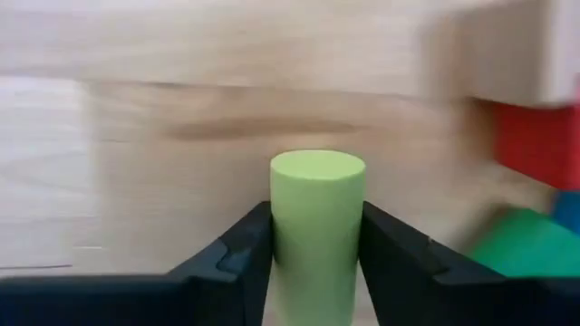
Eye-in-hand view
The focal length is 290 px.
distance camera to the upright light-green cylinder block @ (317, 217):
8.5 cm.
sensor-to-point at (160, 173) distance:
10.1 cm.
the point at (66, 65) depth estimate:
8.7 cm.
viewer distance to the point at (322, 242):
8.7 cm.
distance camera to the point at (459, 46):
9.7 cm.
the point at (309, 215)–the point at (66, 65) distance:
8.4 cm.
